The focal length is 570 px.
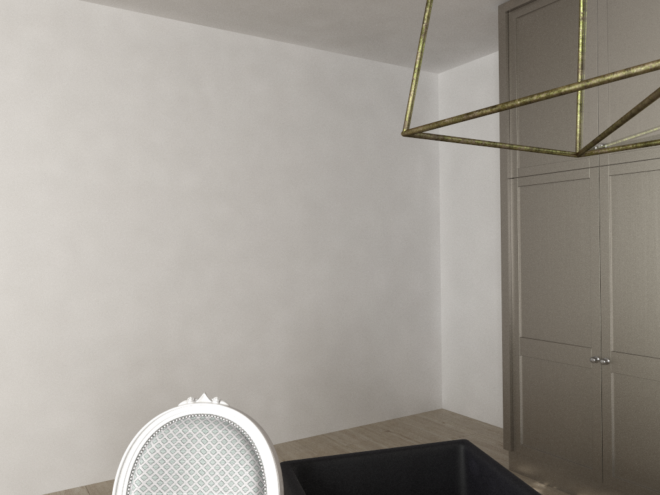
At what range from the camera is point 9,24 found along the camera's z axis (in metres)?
2.64

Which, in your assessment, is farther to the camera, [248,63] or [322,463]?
[248,63]

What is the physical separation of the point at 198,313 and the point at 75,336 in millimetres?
622

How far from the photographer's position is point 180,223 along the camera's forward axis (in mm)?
3057

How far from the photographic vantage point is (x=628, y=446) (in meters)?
2.39

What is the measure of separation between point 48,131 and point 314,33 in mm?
1517

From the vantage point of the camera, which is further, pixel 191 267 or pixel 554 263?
pixel 191 267

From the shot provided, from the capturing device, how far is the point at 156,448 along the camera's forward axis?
47.3 inches

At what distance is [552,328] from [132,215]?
214 centimetres

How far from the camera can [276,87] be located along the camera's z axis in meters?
3.37

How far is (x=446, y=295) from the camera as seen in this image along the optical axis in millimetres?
4006

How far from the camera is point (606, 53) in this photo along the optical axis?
72cm

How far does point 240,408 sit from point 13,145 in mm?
1786

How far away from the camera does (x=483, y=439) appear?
3384 mm

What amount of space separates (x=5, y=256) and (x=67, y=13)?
1.21 metres

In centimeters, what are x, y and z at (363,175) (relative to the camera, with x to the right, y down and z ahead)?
(22, -47, 370)

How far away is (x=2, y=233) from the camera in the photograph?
262 cm

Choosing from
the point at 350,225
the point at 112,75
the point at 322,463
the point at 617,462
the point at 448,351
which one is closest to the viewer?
the point at 322,463

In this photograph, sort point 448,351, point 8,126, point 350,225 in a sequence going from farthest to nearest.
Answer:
1. point 448,351
2. point 350,225
3. point 8,126

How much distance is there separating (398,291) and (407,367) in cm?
52

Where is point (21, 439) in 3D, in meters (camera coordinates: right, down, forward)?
(-1.43, 0.89, 2.65)

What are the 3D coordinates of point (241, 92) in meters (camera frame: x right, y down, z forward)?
(-0.50, -0.88, 3.25)

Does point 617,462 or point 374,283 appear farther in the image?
point 374,283
